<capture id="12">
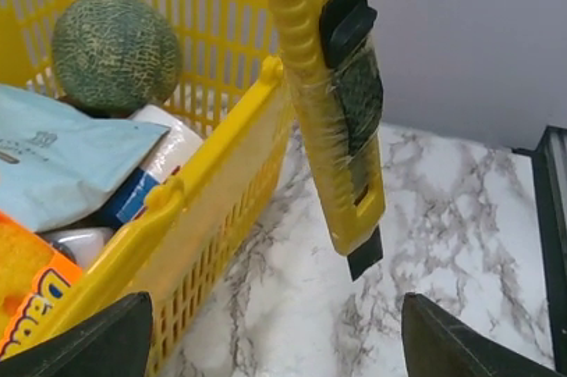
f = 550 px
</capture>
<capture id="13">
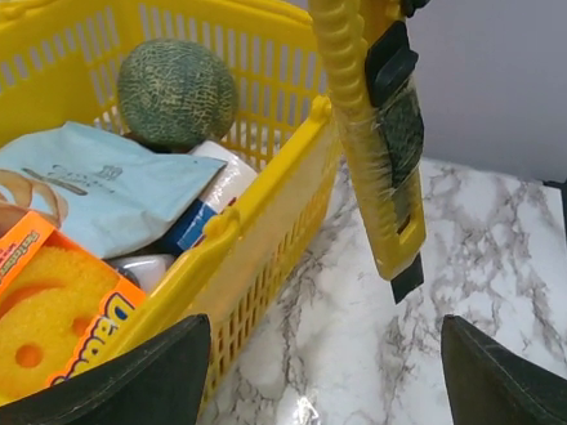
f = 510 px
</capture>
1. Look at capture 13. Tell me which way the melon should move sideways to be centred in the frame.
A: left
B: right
B
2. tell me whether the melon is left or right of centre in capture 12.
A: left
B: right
A
